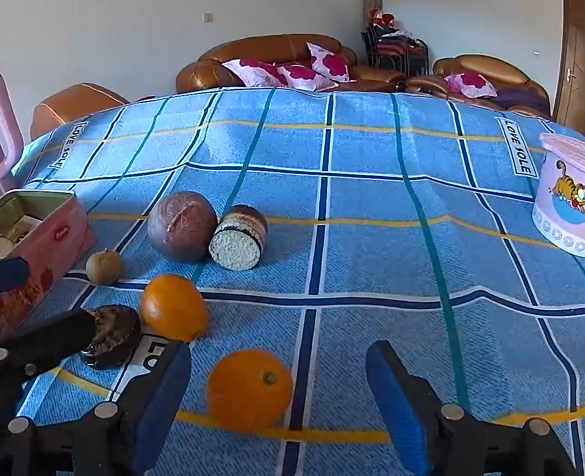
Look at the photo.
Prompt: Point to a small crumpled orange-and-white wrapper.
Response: Not found

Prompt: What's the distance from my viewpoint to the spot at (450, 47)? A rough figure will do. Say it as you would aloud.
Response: Three hundred twelve centimetres

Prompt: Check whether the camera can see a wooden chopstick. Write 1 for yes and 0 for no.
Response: 0

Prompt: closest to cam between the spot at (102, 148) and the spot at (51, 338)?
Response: The spot at (51, 338)

